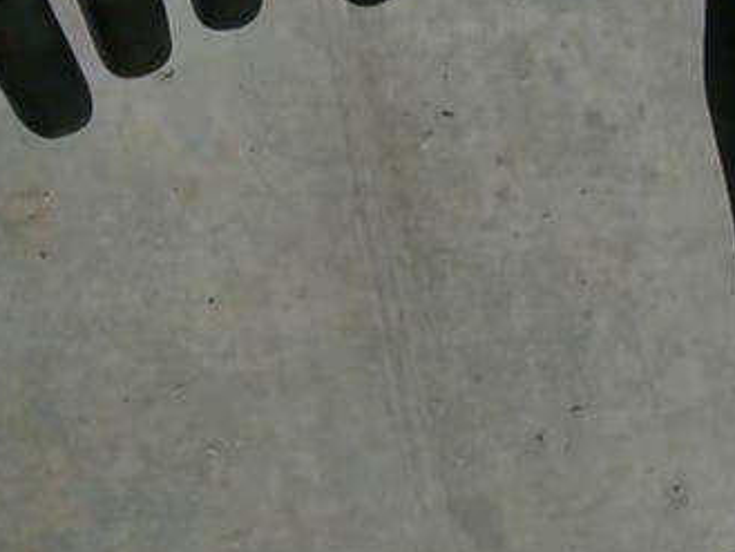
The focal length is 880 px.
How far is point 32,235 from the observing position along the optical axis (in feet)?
2.067

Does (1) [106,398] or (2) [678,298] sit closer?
(1) [106,398]

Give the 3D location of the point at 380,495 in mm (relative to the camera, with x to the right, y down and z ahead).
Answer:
(11, 172, 682)

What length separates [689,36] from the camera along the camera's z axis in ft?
2.500

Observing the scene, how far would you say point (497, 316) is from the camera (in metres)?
0.710

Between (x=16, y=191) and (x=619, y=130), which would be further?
(x=619, y=130)

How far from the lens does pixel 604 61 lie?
0.742 m

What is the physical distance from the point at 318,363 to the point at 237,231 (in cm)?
11.7

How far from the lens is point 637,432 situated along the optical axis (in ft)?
2.415

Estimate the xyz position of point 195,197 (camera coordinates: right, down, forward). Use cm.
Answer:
(-12.8, -5.8, 65.8)

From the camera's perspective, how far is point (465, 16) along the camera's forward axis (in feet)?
2.343

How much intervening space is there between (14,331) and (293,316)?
0.657ft

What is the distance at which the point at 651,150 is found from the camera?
29.49 inches

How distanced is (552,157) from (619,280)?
0.118m

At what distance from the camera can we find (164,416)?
64.6cm

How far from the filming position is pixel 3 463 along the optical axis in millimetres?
619

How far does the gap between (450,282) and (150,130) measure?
0.257 m

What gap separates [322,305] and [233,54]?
20.1 cm

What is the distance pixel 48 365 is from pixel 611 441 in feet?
1.480

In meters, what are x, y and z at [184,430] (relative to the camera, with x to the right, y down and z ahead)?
(-0.135, 0.115, 0.649)
